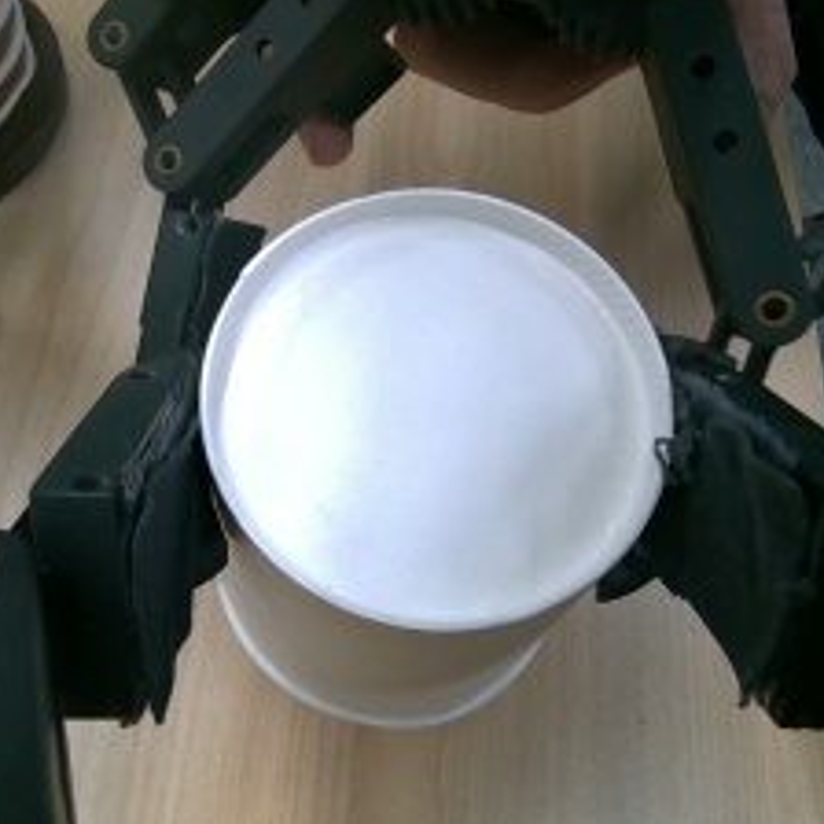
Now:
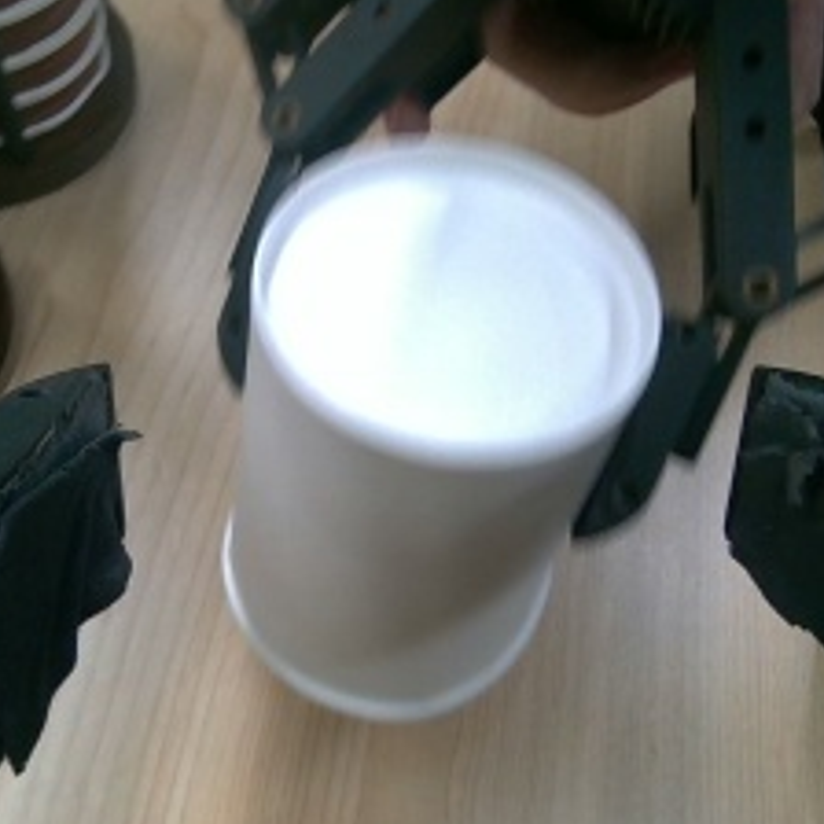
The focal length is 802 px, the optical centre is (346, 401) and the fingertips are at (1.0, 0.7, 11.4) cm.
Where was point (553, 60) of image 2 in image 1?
[486, 63]
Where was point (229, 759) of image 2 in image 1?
[216, 771]
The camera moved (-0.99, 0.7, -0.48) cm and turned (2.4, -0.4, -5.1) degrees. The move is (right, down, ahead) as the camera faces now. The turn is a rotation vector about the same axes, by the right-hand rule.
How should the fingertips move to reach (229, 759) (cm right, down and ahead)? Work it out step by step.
In image 1: (216, 771)
Lens distortion: small
Corrected for the turn = (216, 771) rotated by (-2.4, 0.4, 5.1) degrees = (185, 799)
Shift in x = 185 − 229 = -44 px
Pixels from centre = 185 − 346 = -161 px
Depth = (focal length × move right − pixels from centre × move ahead) ÷ shift = (802 × (-0.99) − (-161) × (-0.48)) ÷ (-44) = (-793.98 − 77.28) ÷ (-44) = -871.26 ÷ (-44) = 19.8 cm
Right of the camera = (x − centre x) × depth ÷ focal length = (229 − 346) × 19.8 ÷ 802 = -2.9 cm
Down from the camera = (y − centre y) × depth ÷ focal length = (759 − 401) × 19.8 ÷ 802 = 8.8 cm
From the fingertips = (right, down, depth) − fingertips = (-2.9, 8.8, 19.8) − (1.0, 0.7, 11.4) = (-3.9, 8.1, 8.4) cm
Would closing now pinch that exact spot? no
